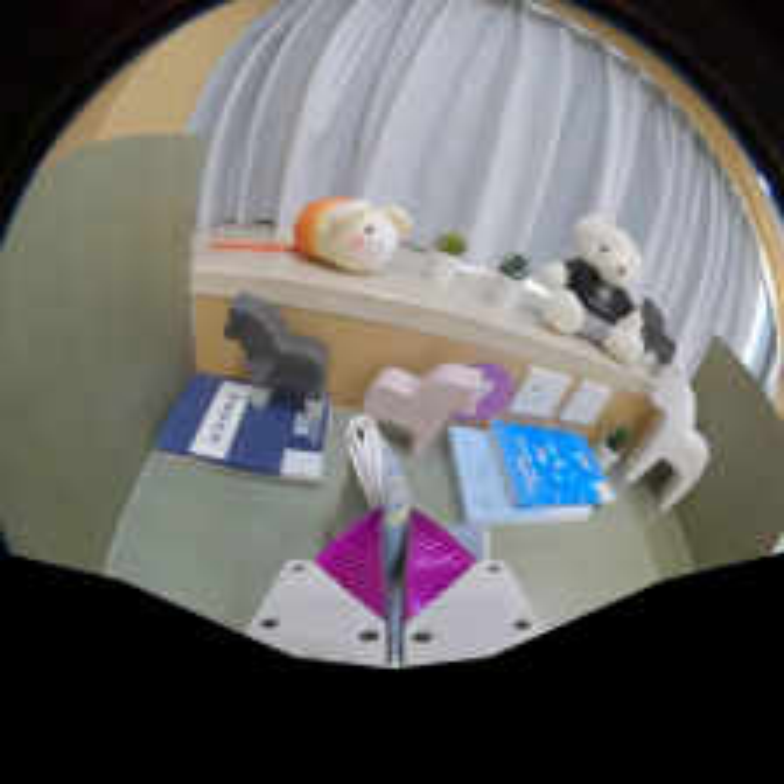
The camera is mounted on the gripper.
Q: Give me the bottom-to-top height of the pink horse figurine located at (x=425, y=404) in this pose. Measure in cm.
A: 14.7
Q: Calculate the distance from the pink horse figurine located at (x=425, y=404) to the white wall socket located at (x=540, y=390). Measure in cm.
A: 21.9
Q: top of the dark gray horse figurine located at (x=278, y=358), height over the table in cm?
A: 18.1
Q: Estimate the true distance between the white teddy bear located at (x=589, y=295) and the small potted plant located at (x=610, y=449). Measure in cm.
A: 31.1
